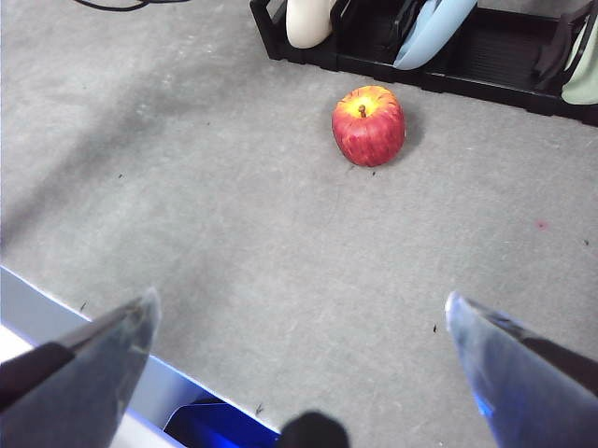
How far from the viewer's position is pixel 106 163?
51.5 centimetres

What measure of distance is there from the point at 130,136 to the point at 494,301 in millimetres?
449

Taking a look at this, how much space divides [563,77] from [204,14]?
0.47m

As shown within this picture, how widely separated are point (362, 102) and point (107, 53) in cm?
42.1

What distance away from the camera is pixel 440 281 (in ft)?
1.22

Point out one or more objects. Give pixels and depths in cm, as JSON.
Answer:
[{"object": "rack", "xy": [486, 55], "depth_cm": 45.8}, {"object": "apple", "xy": [369, 125], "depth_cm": 38.2}]

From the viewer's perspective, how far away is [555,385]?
3.42 inches

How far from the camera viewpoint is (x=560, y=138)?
404mm

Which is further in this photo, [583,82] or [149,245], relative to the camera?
[149,245]

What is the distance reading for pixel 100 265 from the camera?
0.45m

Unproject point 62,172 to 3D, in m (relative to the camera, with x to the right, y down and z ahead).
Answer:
(-0.303, -0.063, 0.525)

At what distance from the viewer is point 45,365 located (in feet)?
0.28

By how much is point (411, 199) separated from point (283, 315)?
6.53 inches

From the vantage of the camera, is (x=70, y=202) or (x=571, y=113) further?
(x=70, y=202)

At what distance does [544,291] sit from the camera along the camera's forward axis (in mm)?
349

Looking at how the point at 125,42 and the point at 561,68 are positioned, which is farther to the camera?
the point at 125,42

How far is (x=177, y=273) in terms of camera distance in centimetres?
42.9

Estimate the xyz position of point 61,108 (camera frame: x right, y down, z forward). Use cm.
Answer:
(-33.5, -15.6, 57.8)
